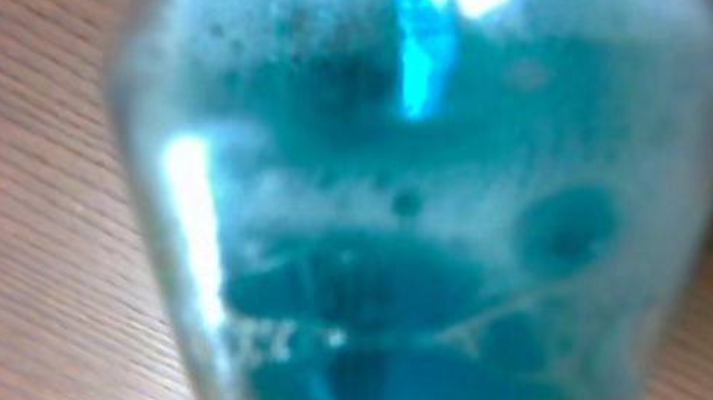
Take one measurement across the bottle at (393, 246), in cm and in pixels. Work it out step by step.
Physical size ≈ 12.4 cm
Opposite edges: (148, 246), (699, 246)
Apparent size = 699 − 148 = 551 px
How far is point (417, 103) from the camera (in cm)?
9.2
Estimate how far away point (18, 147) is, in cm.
10.7
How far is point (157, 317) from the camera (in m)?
0.124
